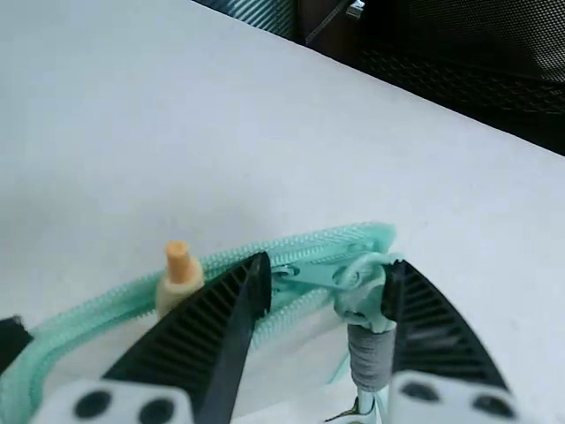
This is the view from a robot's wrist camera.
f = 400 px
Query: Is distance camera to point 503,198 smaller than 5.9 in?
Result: no
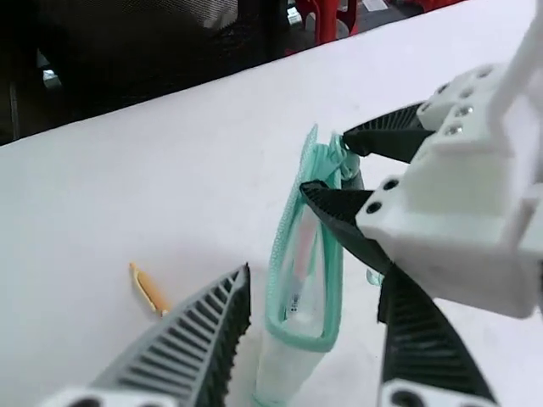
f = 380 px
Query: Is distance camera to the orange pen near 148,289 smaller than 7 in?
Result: no
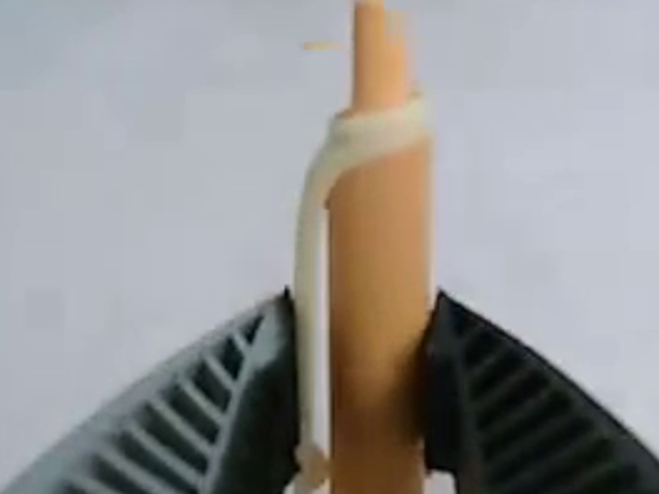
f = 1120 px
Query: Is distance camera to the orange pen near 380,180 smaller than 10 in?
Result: yes
